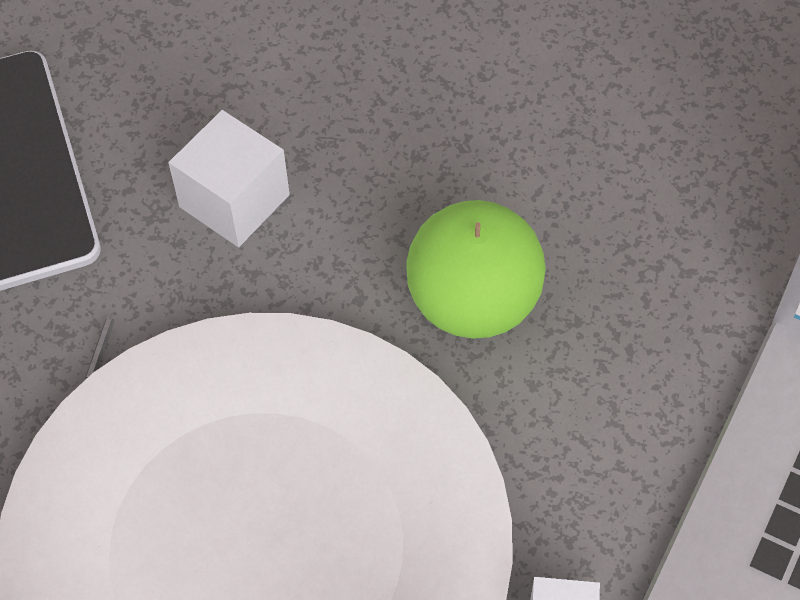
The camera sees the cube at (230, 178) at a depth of 33 inches.
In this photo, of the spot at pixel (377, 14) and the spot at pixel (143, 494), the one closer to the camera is the spot at pixel (143, 494).
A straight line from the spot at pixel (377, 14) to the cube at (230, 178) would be 7 inches long.
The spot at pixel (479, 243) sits 31 inches from the camera.
